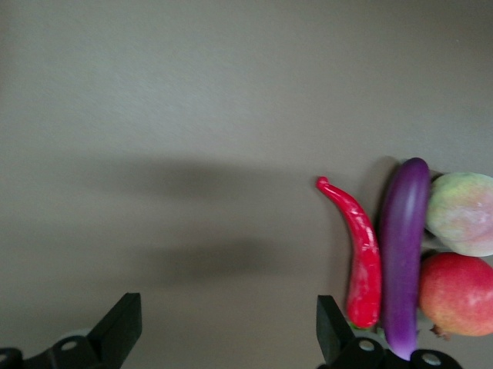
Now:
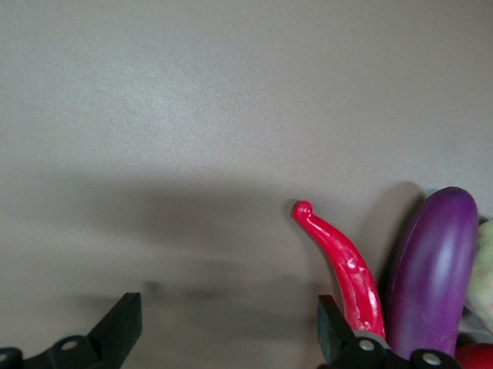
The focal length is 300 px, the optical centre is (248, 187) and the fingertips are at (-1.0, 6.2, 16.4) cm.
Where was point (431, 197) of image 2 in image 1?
[402, 166]
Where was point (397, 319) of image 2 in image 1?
[385, 240]
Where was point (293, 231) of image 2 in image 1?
[317, 196]
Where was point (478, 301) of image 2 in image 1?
[433, 225]
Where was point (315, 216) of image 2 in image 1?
[331, 185]
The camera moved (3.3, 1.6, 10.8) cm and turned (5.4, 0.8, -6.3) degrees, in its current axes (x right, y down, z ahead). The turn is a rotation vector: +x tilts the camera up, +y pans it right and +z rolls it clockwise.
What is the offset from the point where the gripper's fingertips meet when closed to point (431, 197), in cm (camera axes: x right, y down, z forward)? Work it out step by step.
In image 1: (402, 166)
Lens distortion: small
With the camera's turn undone = (402, 166) rotated by (-5.4, -0.8, 6.3) degrees = (397, 211)
Parallax in x = 397 - 431 = -34 px
Pixels from centre = 397 - 248 = 149 px
Depth = (focal length · move right - pixels from centre · move ahead) / parallax = (300 · 3.3 - 149 · 10.8) / (-34) = (990 - 1609.2) / (-34) = -619.2 / (-34) = 18.2 cm
Right of the camera = (x - centre x) · depth / focal length = (431 - 248) · 18.2 / 300 = 11.1 cm
Down from the camera = (y - centre y) · depth / focal length = (197 - 187) · 18.2 / 300 = 0.6 cm
Offset = (right, down, depth) - fingertips = (11.1, 0.6, 18.2) - (-1.0, 6.2, 16.4) = (12.1, -5.6, 1.8) cm
Would the fingertips close on that exact spot? no
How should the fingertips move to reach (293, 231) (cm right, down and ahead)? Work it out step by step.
In image 1: (317, 196)
Lens distortion: small
With the camera's turn undone = (317, 196) rotated by (-5.4, -0.8, 6.3) degrees = (310, 232)
Parallax in x = 310 - 293 = 17 px
Pixels from centre = 310 - 248 = 62 px
Depth = (focal length · move right - pixels from centre · move ahead) / parallax = (300 · 3.3 - 62 · 10.8) / 17 = (990 - 669.6) / 17 = 320.4 / 17 = 18.8 cm
Right of the camera = (x - centre x) · depth / focal length = (293 - 248) · 18.8 / 300 = 2.8 cm
Down from the camera = (y - centre y) · depth / focal length = (231 - 187) · 18.8 / 300 = 2.8 cm
Offset = (right, down, depth) - fingertips = (2.8, 2.8, 18.8) - (-1.0, 6.2, 16.4) = (3.8, -3.4, 2.4) cm
Would the fingertips close on that exact spot? no
